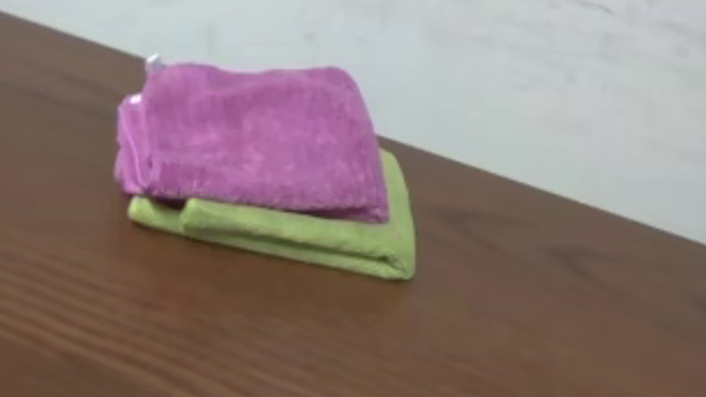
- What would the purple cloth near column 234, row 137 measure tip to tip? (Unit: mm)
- 154mm
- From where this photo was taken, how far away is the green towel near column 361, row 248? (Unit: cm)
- 44.1cm
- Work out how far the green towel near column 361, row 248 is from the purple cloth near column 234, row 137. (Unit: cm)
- 9.9cm
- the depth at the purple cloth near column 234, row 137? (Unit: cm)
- 44.0cm
